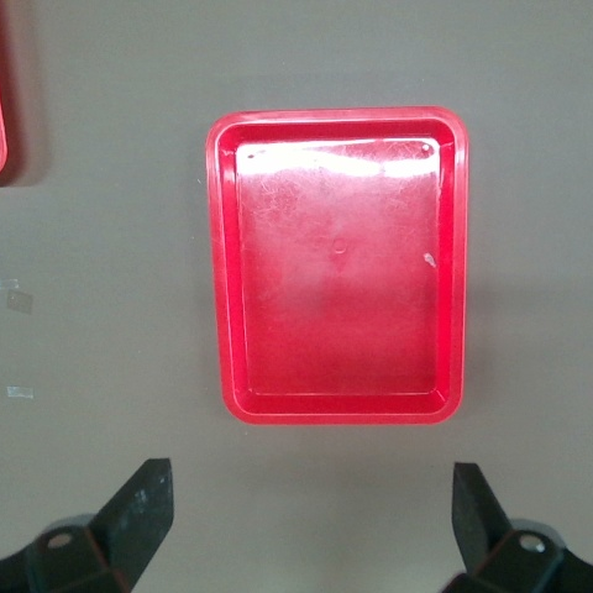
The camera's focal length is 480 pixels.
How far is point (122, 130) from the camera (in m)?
0.513
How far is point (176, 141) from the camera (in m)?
0.512
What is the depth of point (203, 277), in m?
0.537
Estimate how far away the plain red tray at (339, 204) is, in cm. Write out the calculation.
Physical span ≈ 32.9 cm
Edges: (337, 110), (337, 423)
Span in the image = 423 − 110 = 313 px
Distance from the camera = focal length × physical span ÷ span in the image = 480 × 32.9 ÷ 313 = 50.5 cm
